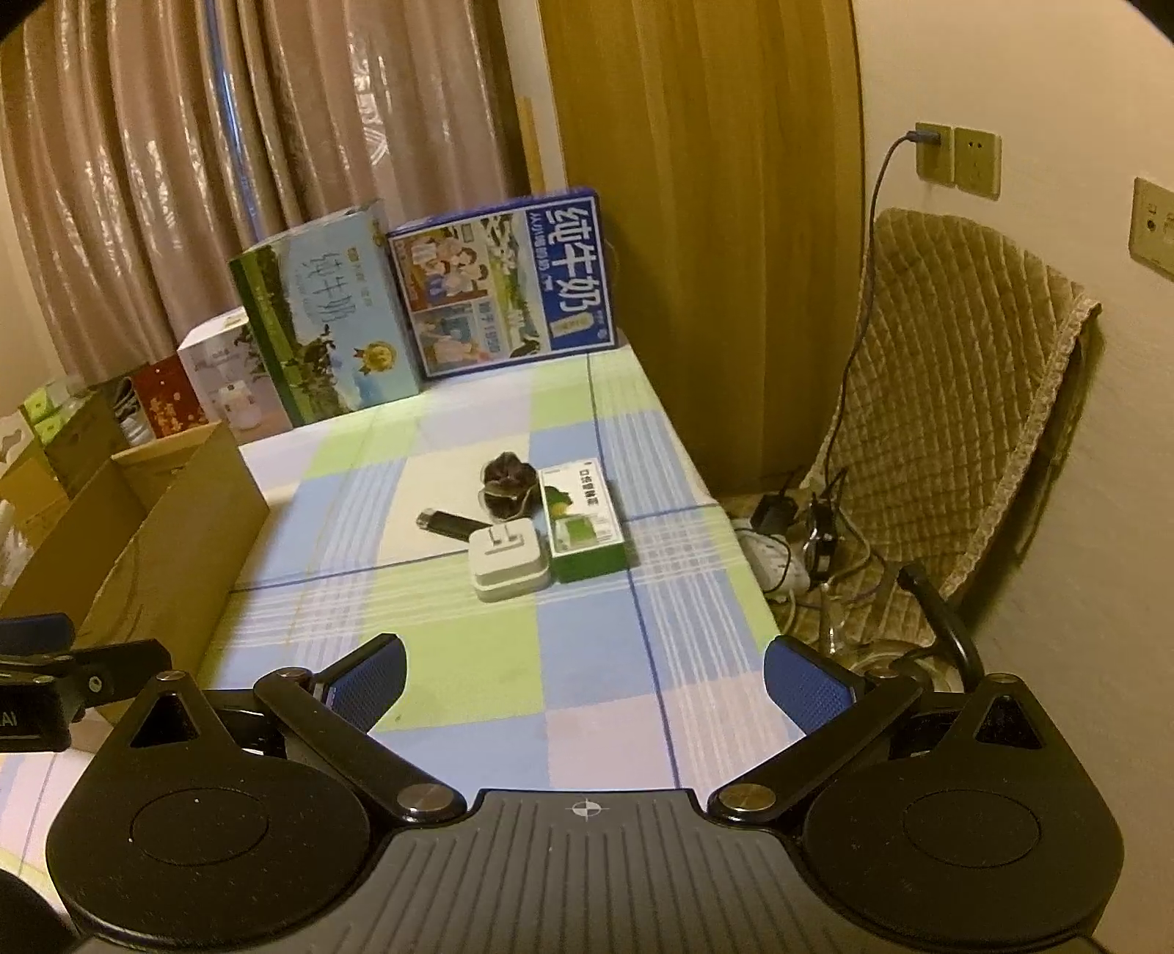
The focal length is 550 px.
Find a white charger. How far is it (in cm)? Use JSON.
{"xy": [507, 555], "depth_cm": 42.7}
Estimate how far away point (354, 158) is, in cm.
121.7
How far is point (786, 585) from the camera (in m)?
0.752
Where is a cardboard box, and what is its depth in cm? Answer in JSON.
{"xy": [230, 379], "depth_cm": 65.0}
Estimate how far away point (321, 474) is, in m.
0.615
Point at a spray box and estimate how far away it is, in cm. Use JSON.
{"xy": [577, 501], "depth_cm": 45.9}
